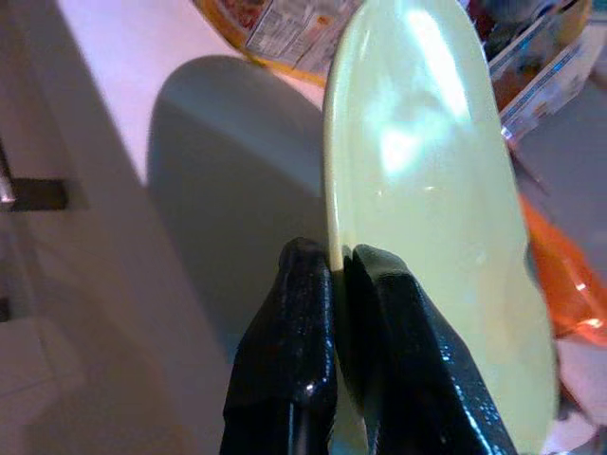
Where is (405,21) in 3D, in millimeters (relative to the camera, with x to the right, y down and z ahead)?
(39, -81, 152)

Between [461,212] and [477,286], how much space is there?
37 millimetres

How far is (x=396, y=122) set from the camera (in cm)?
14.9

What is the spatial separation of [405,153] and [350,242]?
76 mm

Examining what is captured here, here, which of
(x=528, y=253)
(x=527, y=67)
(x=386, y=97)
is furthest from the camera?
(x=527, y=67)

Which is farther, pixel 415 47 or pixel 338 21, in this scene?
pixel 338 21

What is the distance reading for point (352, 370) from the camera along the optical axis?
0.078 m

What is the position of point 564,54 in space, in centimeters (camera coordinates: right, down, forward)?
(25.4, -17.0, 37.9)

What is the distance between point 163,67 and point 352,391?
0.168m

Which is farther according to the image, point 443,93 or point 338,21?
point 338,21

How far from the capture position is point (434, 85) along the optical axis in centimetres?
17.7

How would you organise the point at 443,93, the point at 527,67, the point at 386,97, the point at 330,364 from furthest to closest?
the point at 527,67
the point at 443,93
the point at 386,97
the point at 330,364

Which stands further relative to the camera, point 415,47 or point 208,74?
point 208,74

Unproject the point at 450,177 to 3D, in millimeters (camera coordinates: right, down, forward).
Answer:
(67, -23, 181)

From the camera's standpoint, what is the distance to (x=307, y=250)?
84 millimetres

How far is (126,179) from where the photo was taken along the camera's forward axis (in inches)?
5.44

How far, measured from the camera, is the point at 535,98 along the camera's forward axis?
41.0 cm

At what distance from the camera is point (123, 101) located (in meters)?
0.149

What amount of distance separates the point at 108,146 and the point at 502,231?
0.205 m

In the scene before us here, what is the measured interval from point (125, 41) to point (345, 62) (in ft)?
0.404

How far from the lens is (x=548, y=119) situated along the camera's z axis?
0.524 meters

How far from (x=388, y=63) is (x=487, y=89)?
0.341 ft

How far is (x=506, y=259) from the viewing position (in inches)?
8.68
